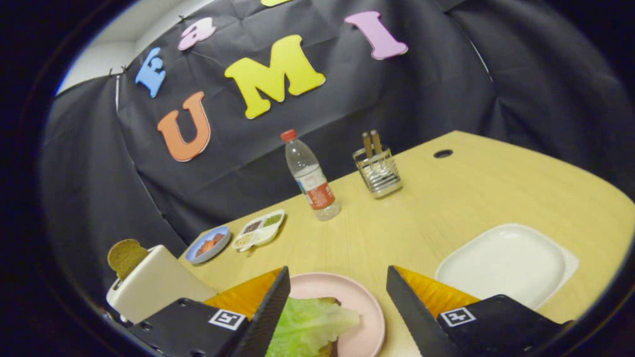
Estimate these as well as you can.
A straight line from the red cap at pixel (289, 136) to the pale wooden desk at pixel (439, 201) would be 33 centimeters long.
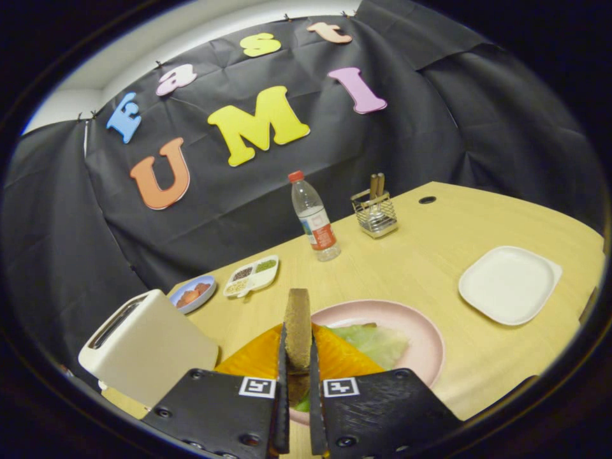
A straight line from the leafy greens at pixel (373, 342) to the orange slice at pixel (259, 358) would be 14 centimeters long.
